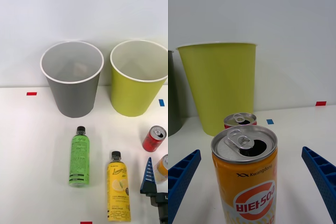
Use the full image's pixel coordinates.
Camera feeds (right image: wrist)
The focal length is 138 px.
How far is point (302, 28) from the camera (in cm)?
45.1
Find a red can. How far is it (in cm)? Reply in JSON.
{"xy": [240, 121], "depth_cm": 21.5}
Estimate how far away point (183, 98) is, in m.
0.49
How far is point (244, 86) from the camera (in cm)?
34.3
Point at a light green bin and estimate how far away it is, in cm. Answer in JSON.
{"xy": [220, 84], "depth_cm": 31.4}
